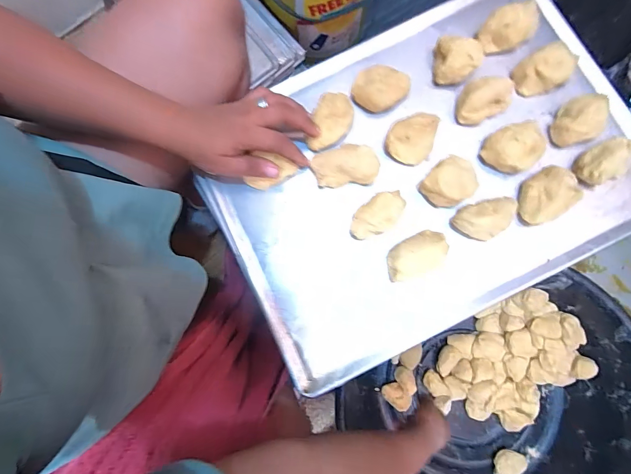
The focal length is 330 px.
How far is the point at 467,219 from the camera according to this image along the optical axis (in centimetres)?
32.9

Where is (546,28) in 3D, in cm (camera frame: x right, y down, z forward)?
(26.6, -24.0, 37.7)

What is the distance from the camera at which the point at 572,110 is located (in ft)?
1.13

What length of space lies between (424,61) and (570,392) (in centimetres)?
73.5

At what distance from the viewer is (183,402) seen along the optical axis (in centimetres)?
35.4

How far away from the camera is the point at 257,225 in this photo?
0.36 m

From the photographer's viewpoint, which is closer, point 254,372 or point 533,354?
point 254,372

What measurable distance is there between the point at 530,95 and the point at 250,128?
1.033ft

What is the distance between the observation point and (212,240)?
31.07 inches

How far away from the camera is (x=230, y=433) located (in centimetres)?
35.0

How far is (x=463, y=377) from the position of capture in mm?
683

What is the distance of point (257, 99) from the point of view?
346 millimetres

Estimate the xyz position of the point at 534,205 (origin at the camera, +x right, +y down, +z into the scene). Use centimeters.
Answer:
(22.5, -3.2, 33.6)

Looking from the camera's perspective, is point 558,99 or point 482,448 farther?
point 482,448

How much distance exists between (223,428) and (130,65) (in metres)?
0.43

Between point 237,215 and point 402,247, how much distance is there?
0.18 m

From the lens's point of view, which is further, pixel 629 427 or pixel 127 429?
pixel 629 427

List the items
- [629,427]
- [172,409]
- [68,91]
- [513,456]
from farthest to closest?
[513,456] → [629,427] → [172,409] → [68,91]

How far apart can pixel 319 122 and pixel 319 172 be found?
0.06 m

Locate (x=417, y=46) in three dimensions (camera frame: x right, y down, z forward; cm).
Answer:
(11.8, -22.1, 38.0)

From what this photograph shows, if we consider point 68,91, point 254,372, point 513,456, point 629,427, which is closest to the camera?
point 68,91

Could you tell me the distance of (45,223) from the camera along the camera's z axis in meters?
0.22

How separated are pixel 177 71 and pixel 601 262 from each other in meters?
0.93
